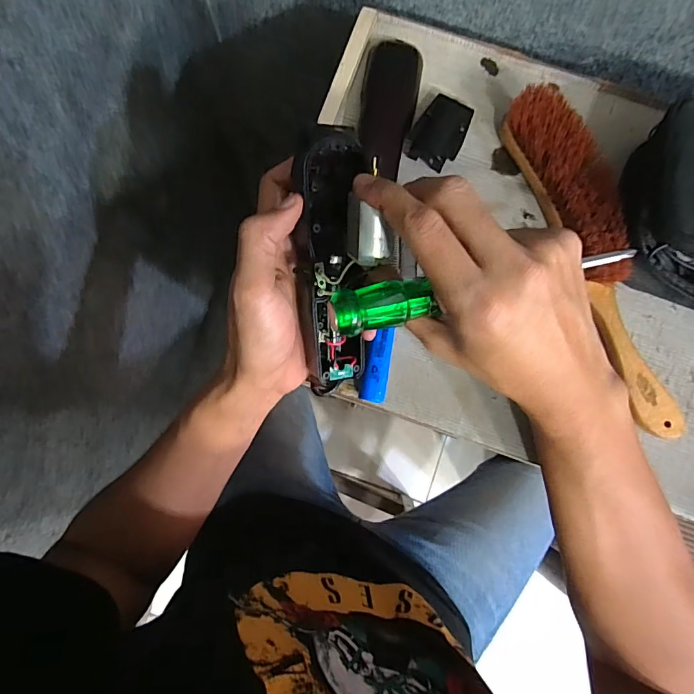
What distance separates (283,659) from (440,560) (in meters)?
0.38

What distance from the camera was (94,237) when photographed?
1.573 feet

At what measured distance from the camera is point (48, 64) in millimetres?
364

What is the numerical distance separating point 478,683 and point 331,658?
0.455 ft

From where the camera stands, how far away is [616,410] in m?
0.26

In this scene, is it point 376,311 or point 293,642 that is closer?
point 376,311

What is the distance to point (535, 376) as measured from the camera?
9.26 inches

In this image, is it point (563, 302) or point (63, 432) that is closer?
point (563, 302)

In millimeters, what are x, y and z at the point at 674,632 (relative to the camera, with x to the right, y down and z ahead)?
(213, 186, 286)

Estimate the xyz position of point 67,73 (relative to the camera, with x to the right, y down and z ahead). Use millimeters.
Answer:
(-245, -240, 385)

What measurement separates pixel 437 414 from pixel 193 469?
18.7 centimetres

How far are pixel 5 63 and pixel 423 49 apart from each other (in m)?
0.32

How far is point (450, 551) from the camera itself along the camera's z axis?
61.2cm

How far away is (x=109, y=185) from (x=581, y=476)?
1.712 feet

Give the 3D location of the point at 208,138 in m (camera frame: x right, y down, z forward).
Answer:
(-0.204, -0.306, 0.644)

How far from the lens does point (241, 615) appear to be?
1.024 feet

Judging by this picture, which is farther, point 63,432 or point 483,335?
point 63,432

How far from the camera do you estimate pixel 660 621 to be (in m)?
0.28

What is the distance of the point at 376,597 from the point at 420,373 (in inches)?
10.03

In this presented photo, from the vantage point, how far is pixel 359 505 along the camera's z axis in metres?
1.17

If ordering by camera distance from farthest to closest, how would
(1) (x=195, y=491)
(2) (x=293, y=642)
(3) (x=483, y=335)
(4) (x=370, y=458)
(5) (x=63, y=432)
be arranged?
1. (4) (x=370, y=458)
2. (5) (x=63, y=432)
3. (1) (x=195, y=491)
4. (2) (x=293, y=642)
5. (3) (x=483, y=335)

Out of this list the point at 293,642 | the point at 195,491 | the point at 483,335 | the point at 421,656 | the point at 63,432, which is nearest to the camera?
the point at 483,335

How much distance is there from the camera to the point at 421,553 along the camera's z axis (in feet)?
2.00
